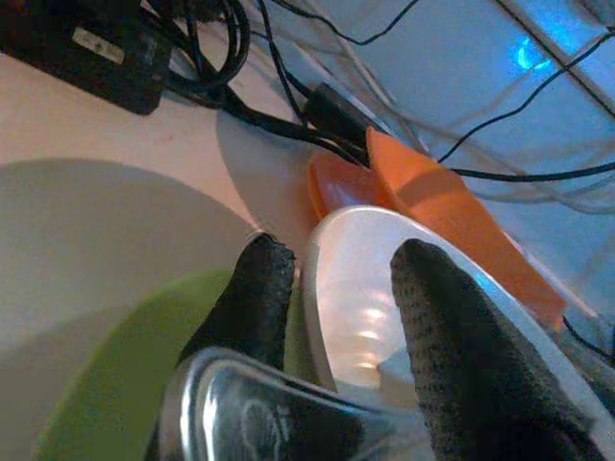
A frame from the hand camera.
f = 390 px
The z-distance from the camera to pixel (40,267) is 140mm.
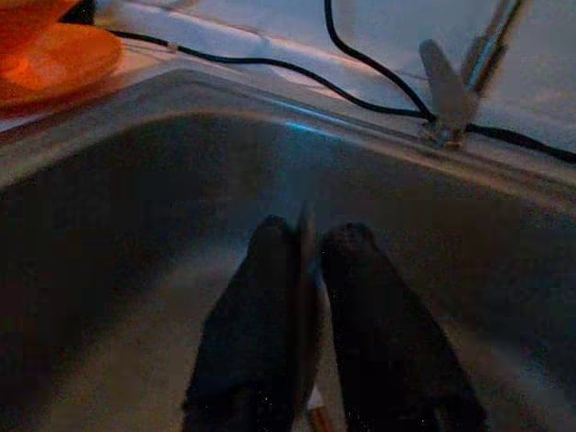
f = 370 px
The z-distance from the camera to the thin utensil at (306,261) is 85mm.
